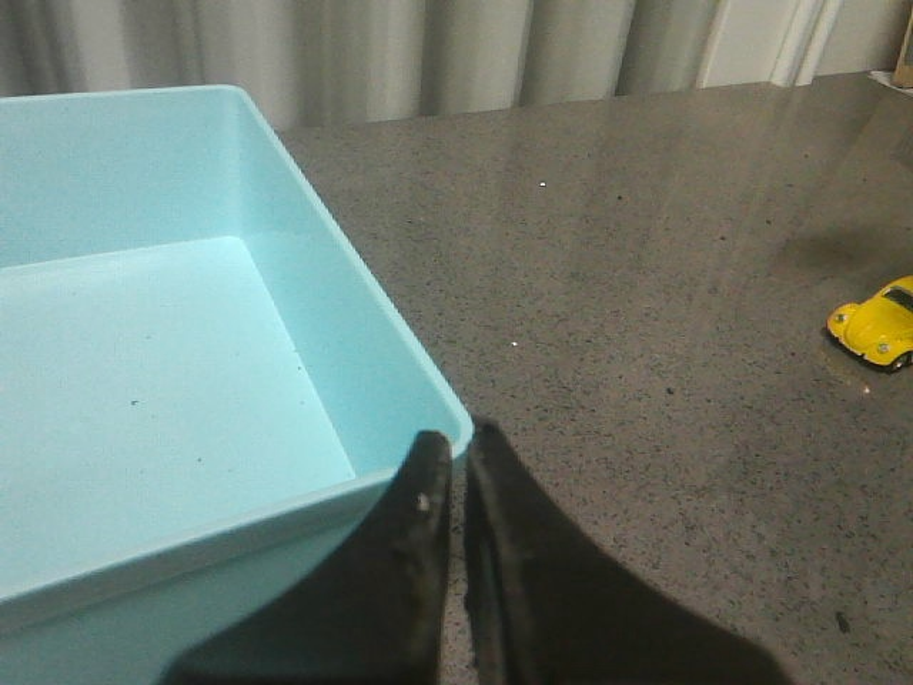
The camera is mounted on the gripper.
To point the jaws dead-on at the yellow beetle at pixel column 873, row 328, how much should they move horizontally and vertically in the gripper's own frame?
Right by 264 mm; down by 92 mm.
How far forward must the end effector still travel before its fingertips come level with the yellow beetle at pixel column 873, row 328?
310 mm.
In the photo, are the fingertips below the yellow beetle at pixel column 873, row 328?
Yes.
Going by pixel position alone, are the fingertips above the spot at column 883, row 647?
Yes.
